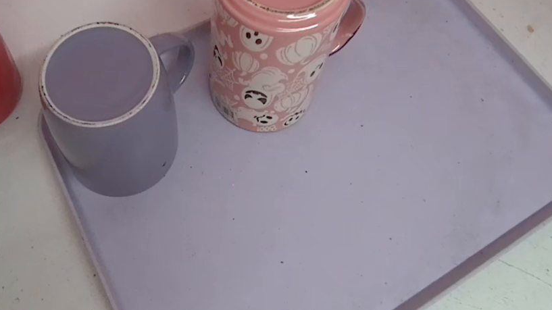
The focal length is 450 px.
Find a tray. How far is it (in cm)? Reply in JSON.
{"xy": [336, 294], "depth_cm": 31.3}
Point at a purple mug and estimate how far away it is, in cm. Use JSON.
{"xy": [119, 120], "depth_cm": 26.6}
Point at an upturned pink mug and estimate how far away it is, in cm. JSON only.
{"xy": [272, 49], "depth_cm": 27.6}
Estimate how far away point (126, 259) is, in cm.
31.9
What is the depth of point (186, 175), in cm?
34.6
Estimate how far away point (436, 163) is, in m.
0.354
